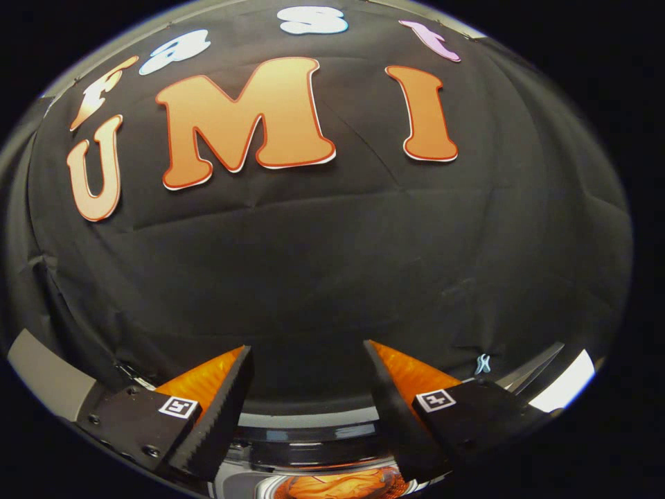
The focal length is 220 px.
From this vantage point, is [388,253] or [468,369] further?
[468,369]

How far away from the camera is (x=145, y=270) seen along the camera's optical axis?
445 mm

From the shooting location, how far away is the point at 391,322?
23.74 inches

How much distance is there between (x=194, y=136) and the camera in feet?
1.12

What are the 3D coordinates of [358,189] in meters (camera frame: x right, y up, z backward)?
(0.056, 0.142, -0.446)

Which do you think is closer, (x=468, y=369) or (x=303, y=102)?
(x=303, y=102)

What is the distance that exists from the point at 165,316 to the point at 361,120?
79.6cm

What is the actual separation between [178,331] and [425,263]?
768 mm

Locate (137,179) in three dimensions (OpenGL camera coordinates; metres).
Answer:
(-0.457, 0.201, -0.350)

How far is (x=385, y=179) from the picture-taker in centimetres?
44.5

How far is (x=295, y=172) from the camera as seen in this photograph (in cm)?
41.5

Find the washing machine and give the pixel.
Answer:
[306, 433]

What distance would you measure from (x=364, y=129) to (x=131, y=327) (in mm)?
1024

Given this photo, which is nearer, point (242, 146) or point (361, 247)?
point (242, 146)

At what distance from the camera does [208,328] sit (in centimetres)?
53.8

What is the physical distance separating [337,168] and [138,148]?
486mm

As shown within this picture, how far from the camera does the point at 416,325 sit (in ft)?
2.06

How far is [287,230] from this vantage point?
46.0 cm
